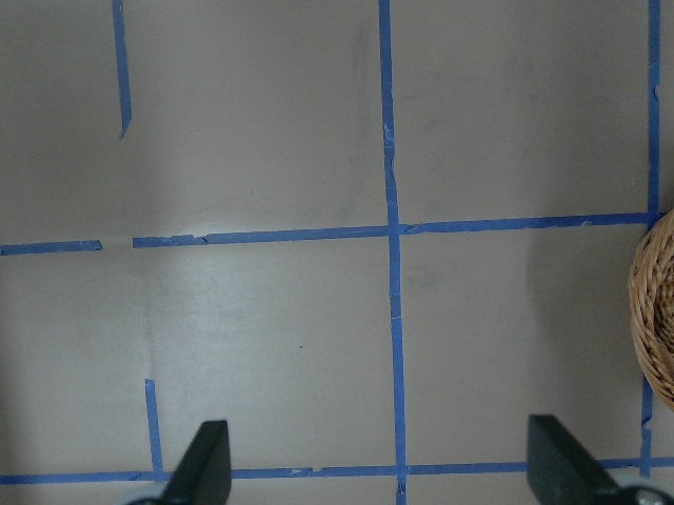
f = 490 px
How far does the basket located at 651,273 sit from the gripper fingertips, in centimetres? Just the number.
31.9
